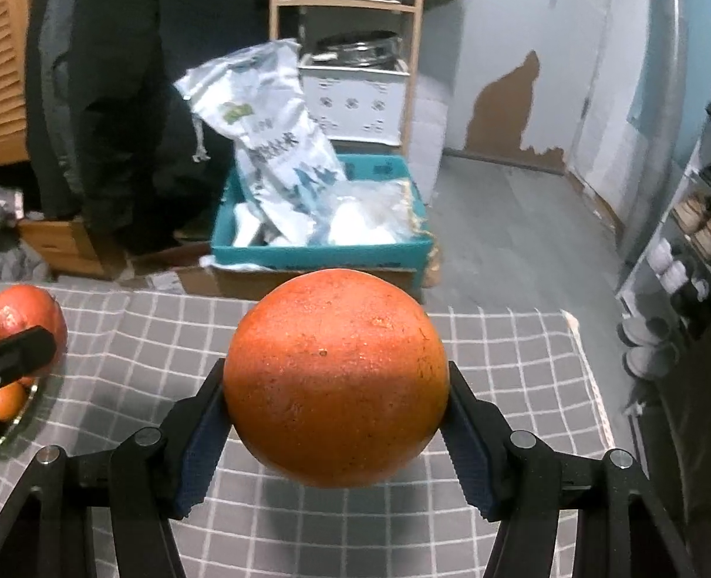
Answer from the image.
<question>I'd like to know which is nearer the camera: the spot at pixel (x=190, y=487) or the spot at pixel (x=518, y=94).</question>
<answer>spot at pixel (x=190, y=487)</answer>
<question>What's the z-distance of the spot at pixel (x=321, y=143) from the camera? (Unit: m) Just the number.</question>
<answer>0.643</answer>
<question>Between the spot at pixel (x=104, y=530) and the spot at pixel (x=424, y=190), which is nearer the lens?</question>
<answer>spot at pixel (x=104, y=530)</answer>
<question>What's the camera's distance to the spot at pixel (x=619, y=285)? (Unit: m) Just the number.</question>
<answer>1.067</answer>
